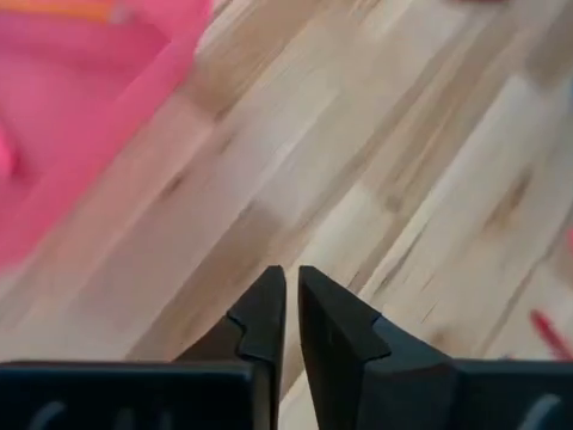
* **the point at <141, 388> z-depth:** 1.4 inches.
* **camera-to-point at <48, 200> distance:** 8.1 inches.
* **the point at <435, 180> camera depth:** 10.3 inches.
